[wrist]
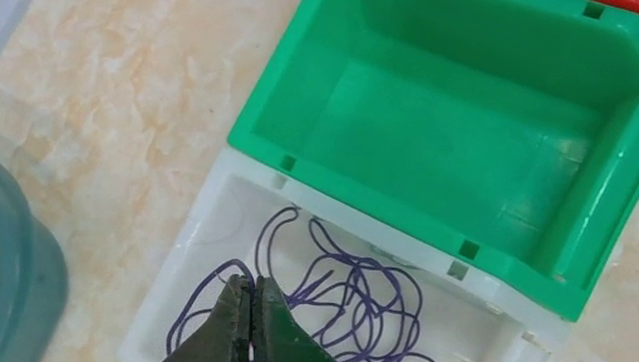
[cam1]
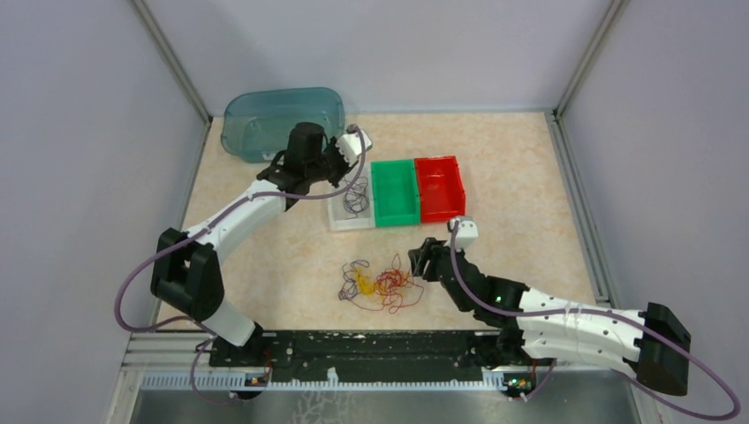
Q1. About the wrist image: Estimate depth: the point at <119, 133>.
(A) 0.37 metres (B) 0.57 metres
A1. (A) 0.37 metres

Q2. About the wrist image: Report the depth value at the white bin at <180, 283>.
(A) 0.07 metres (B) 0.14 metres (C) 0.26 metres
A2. (C) 0.26 metres

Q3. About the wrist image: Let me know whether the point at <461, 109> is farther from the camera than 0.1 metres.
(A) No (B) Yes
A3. (B) Yes

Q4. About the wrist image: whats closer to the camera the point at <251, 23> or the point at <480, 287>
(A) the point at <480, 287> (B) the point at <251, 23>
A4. (A) the point at <480, 287>

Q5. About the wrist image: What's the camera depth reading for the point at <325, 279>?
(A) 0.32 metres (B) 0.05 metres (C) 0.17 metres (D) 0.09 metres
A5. (A) 0.32 metres

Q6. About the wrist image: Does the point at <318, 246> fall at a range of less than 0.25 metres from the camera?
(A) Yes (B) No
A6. (B) No

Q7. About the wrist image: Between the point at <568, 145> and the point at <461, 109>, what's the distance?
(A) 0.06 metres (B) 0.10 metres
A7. (A) 0.06 metres

